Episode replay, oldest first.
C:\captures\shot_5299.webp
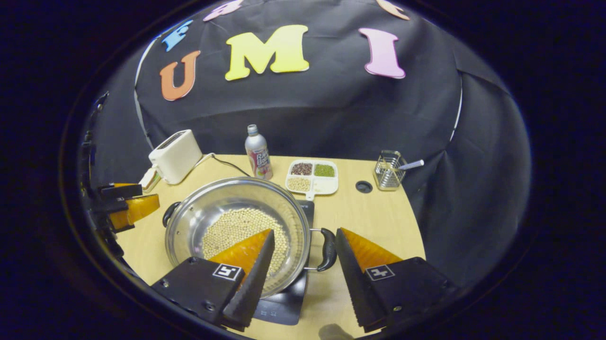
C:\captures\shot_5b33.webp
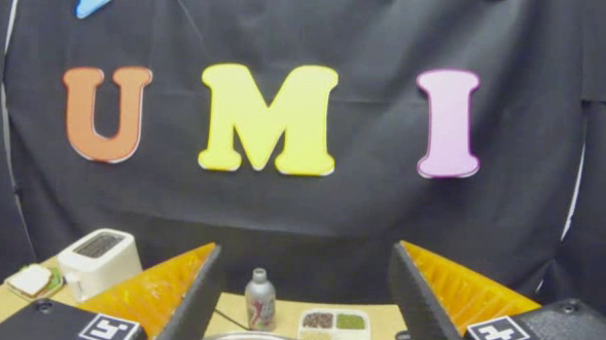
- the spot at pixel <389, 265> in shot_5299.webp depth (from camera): 66 millimetres.
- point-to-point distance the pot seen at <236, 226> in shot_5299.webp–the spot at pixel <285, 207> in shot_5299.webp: 119 millimetres.
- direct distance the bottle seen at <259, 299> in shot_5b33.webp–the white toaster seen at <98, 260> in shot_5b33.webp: 370 millimetres.
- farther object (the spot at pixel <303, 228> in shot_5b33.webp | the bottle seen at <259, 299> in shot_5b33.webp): The spot at pixel <303, 228> in shot_5b33.webp.
